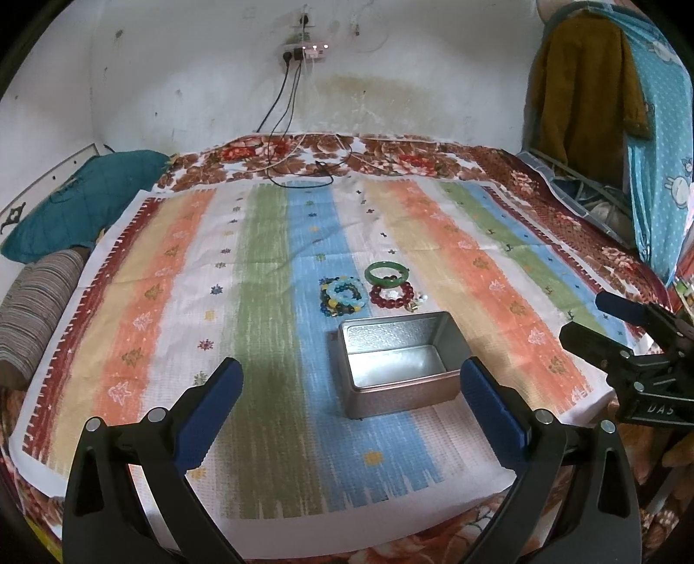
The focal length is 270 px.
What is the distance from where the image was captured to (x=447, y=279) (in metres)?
0.476

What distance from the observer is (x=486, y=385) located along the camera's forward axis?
8.5 centimetres

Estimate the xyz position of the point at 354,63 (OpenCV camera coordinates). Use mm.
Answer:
(12, -876, 779)

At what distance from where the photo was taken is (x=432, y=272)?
485 mm

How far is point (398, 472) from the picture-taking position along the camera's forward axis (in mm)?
221

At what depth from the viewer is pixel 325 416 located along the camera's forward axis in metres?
0.274

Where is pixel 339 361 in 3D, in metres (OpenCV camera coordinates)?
(-0.014, 0.089, 0.310)

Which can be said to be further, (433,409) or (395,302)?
(395,302)

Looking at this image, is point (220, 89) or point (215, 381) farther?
point (220, 89)

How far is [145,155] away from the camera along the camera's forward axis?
2.241ft

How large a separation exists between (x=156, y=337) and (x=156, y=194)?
0.640m

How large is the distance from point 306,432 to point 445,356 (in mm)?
198

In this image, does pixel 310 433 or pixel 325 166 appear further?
pixel 325 166

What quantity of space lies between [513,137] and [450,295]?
4.099 ft

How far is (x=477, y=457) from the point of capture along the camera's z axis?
22.3 centimetres

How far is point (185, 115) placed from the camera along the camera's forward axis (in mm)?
757

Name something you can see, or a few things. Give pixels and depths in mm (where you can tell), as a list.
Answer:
- teal pillow [82,200]
- empty silver tin box [397,362]: 336 mm
- striped cloth [260,282]: 433 mm
- red bead bracelet [392,296]
- green bangle [385,273]
- striped bolster [31,313]

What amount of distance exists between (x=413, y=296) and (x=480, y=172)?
85.4cm
